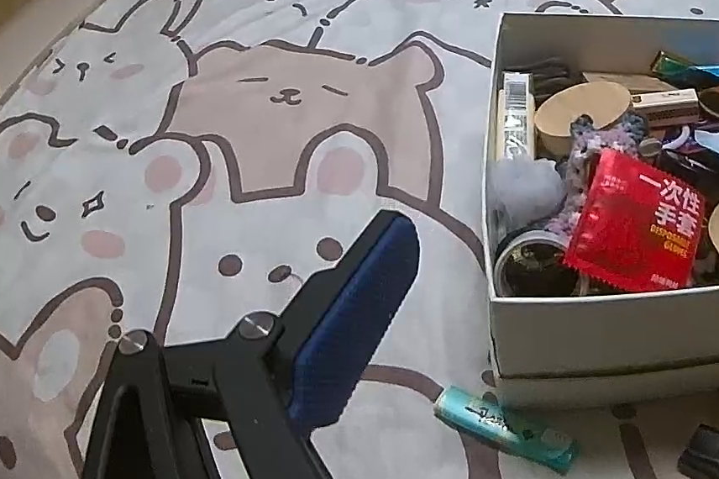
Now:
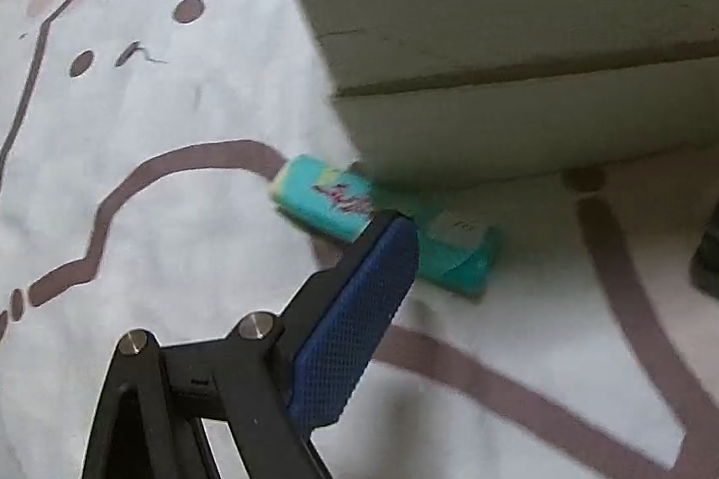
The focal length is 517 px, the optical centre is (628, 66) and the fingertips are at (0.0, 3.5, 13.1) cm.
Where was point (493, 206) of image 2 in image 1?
[574, 425]
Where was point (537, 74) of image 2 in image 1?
[607, 374]
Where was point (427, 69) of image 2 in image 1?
[548, 370]
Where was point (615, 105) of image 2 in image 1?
[646, 385]
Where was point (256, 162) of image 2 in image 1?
[417, 385]
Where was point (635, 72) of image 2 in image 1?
[658, 373]
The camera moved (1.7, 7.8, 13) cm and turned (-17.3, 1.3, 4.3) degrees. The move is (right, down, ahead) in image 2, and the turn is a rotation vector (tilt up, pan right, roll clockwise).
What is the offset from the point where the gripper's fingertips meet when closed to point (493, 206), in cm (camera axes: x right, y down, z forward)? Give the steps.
Same point in image 1: (574, 425)
Lens distortion: large, but it has little effect on this depth
Without the rotation = (574, 425) rotated by (17.3, -1.3, -4.3) degrees = (588, 232)
Parallax in x = 588 - 493 = 95 px
Pixels from centre = 588 - 628 = -40 px
Depth = (focal length * move right - pixels from centre * move ahead) / parallax = (517 * 1.7 - (-40) * 13) / 95 = (878.9 - (-520)) / 95 = 1398.9 / 95 = 14.7 cm
Right of the camera ~ -4.0 cm
Down from the camera ~ 4.2 cm
From the fingertips = (right, down, depth) - fingertips = (-4.0, 4.2, 14.7) - (0.0, 3.5, 13.1) = (-4.0, 0.7, 1.6) cm
Between the fingers? maybe
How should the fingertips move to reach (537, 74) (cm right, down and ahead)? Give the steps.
Same point in image 1: (607, 374)
Lens distortion: too large to triangulate
Estimated depth ~ 12.9 cm
Right of the camera = (x - centre x) * depth / focal length = (537 - 628) * 12.9 / 517 = -2.3 cm
Down from the camera = (y - centre y) * depth / focal length = (74 - 66) * 12.9 / 517 = 0.2 cm
From the fingertips = (right, down, depth) - fingertips = (-2.3, 0.2, 12.9) - (0.0, 3.5, 13.1) = (-2.3, -3.3, -0.2) cm
Between the fingers? no
